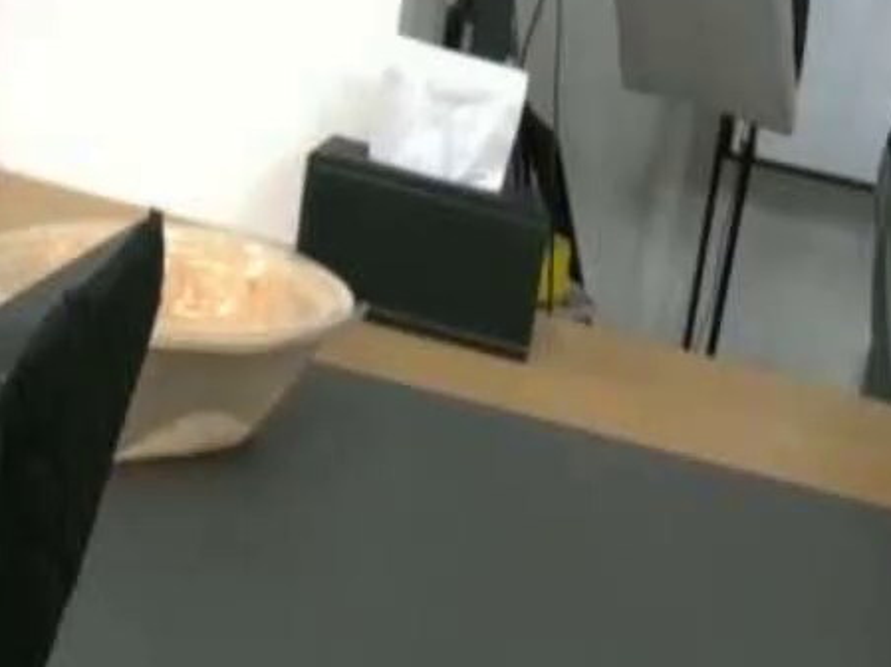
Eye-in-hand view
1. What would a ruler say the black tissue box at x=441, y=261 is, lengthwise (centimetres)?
That's around 19.2 cm.
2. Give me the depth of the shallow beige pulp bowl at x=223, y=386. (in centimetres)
Roughly 47.4 cm.
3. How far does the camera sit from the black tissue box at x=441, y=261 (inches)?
It's 30.2 in away.
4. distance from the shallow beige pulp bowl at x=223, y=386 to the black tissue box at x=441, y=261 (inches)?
roughly 12.4 in
